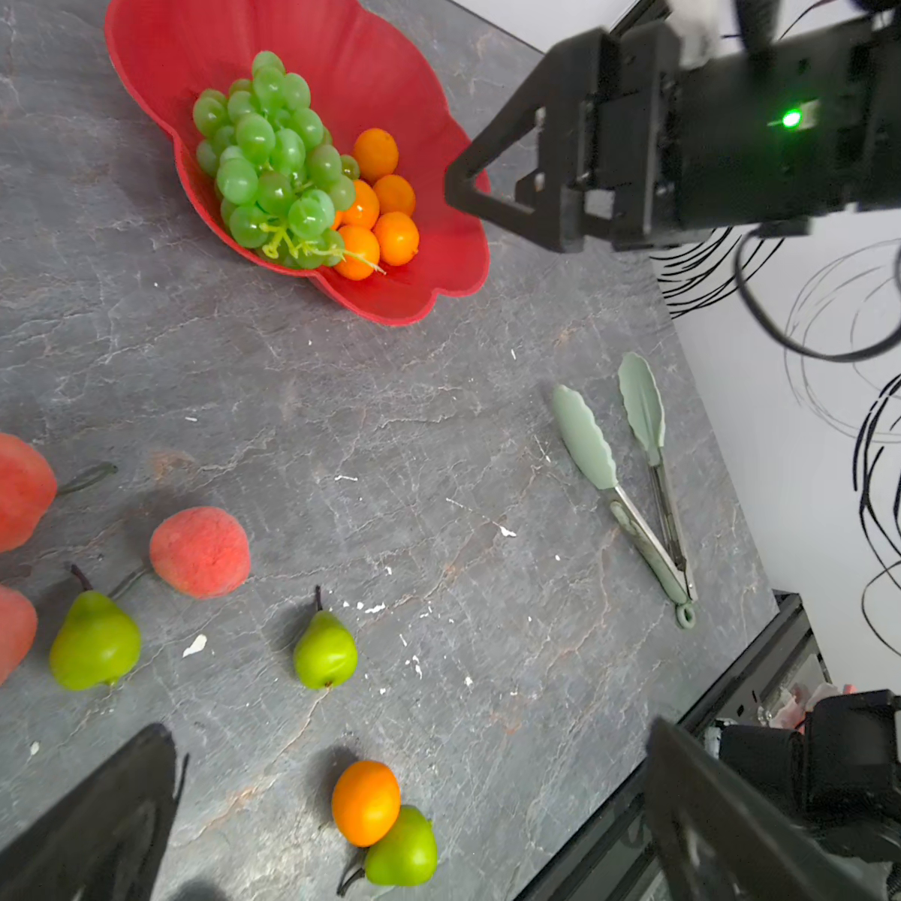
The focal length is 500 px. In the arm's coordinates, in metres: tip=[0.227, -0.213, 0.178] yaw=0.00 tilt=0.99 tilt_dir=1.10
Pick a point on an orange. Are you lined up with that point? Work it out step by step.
Orange: at (365, 796)
Spot straight below the gripper: (187, 704)
Gap right in the picture ≈ 0.078 m
Gap up in the picture ≈ -0.038 m
Picture right, in the arm's axes = (cos(yaw), sin(yaw)) = (cos(0.00), sin(0.00)) = (1.000, 0.000)
Picture up, in the arm's axes = (-sin(yaw), cos(yaw)) = (0.000, 1.000)
Move = gap right · picture right + gap up · picture up = 0.078 · (1.000, 0.000) + (-0.038) · (0.000, 1.000) = (0.078, -0.038) m
Target = tip + move = (0.227, -0.213) + (0.078, -0.038) = (0.305, -0.251) m
Distance to move = √(0.078² + (-0.038)²) = 0.087 m
Lined up (within 0.02 m)? 0.087 ≥ 0.02, so no
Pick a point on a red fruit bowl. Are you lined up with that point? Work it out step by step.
Red fruit bowl: at (185, 48)
Spot straight below the gripper: (187, 704)
Gap right in the picture ≈ -0.057 m
Gap up in the picture ≈ 0.331 m
Picture right, in the arm's axes = (cos(yaw), sin(yaw)) = (cos(0.00), sin(0.00)) = (1.000, 0.000)
Picture up, in the arm's axes = (-sin(yaw), cos(yaw)) = (0.000, 1.000)
Move = gap right · picture right + gap up · picture up = -0.057 · (1.000, 0.000) + 0.331 · (0.000, 1.000) = (-0.057, 0.331) m
Target = tip + move = (0.227, -0.213) + (-0.057, 0.331) = (0.170, 0.118) m
Distance to move = √((-0.057)² + 0.331²) = 0.336 m
Lined up (within 0.02 m)? 0.336 ≥ 0.02, so no
